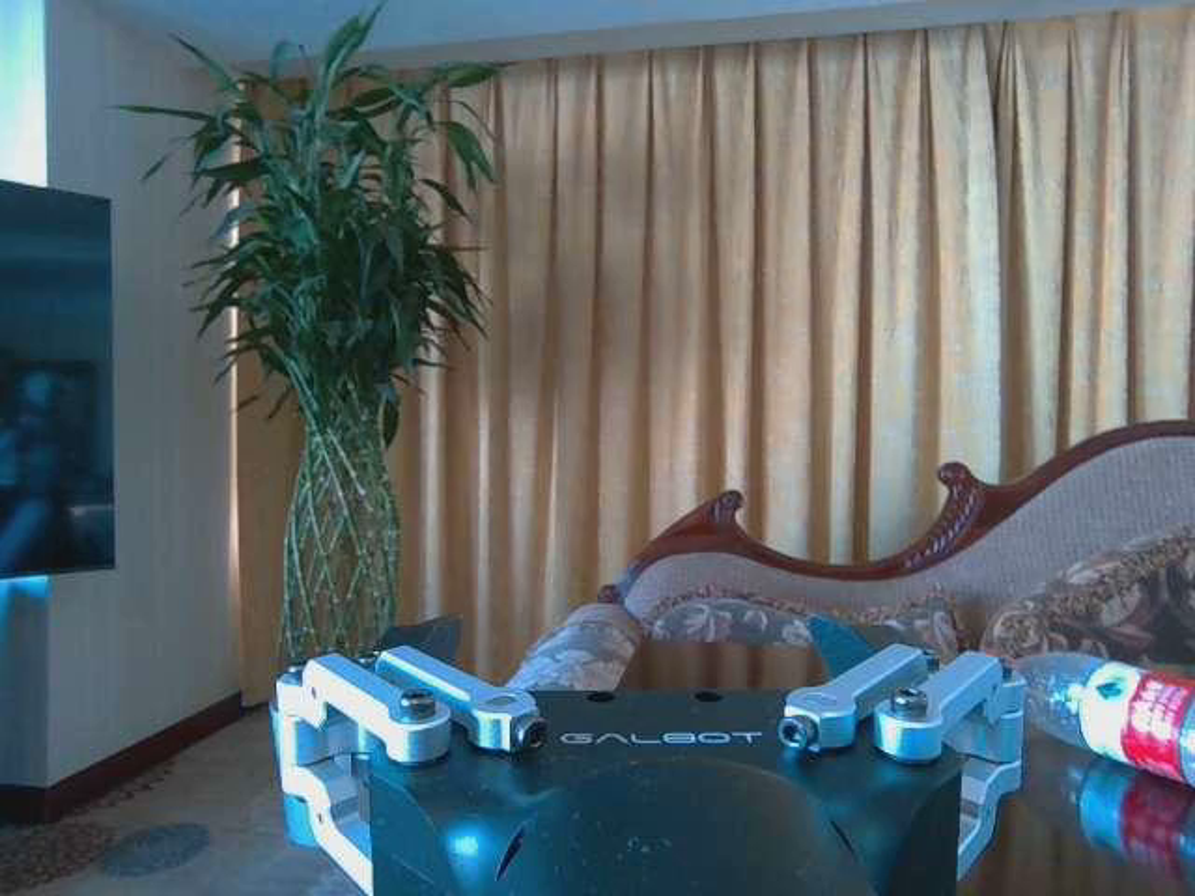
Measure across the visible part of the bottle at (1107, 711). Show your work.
Real size ≈ 6.1 cm
Edge pixels: (1097, 753), (1120, 663)
Apparent size = sqrt((1120 - 1097)^2 + (753 - 663)^2) = 93 px
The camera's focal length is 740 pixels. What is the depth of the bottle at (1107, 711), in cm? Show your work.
Distance = focal length * real size / apparent size = 740 * 6.1 / 93 = 48.5 cm
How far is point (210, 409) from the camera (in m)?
2.585
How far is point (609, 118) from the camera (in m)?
2.507
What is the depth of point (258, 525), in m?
2.710
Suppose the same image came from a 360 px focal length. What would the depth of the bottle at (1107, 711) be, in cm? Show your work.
Distance = focal length * real size / apparent size = 360 * 6.1 / 93 = 23.6 cm
